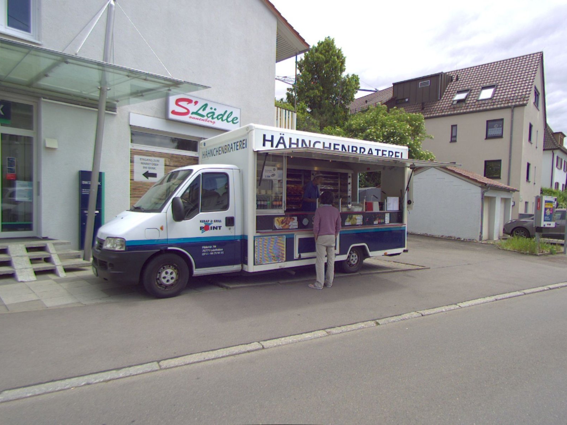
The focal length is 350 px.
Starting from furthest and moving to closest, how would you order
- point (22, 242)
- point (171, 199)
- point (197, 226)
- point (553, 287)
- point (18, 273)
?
point (553, 287)
point (22, 242)
point (18, 273)
point (197, 226)
point (171, 199)

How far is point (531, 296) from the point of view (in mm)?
6564

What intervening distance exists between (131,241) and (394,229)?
5.70 m

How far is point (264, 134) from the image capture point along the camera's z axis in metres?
5.98

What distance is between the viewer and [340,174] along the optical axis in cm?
951

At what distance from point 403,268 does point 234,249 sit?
13.9ft

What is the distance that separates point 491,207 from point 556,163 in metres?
34.0

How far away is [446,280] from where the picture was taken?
23.6 ft

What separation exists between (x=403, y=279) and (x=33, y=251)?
7.19 metres

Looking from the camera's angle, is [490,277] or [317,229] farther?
[490,277]

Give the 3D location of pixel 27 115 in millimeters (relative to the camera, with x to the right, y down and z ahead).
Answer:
(-5601, -2032, 7653)

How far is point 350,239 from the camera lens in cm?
732

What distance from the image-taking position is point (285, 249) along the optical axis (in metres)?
6.32

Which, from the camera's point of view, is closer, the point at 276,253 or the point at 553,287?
the point at 276,253

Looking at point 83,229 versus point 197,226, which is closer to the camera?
point 197,226

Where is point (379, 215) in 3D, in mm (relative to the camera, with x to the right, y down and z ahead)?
(2175, 63, 7953)

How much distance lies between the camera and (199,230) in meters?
5.52

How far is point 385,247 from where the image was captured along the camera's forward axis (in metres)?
7.88

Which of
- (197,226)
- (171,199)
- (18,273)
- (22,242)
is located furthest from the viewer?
(22,242)

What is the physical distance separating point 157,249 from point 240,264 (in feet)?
4.53

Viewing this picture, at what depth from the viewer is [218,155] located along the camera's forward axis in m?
6.66

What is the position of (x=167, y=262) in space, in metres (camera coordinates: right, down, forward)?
(-1.77, 0.73, 5.29)

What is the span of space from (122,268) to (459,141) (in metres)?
27.0
